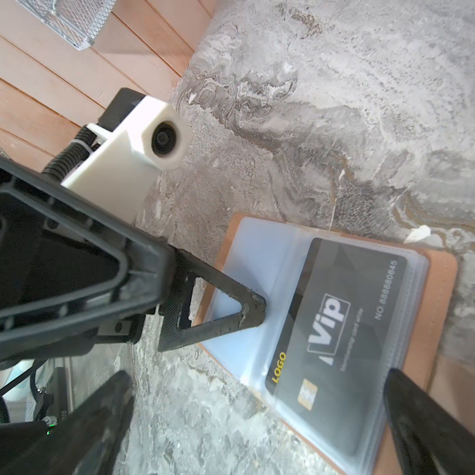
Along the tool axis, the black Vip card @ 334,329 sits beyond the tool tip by 39 mm.
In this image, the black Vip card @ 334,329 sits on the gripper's right.
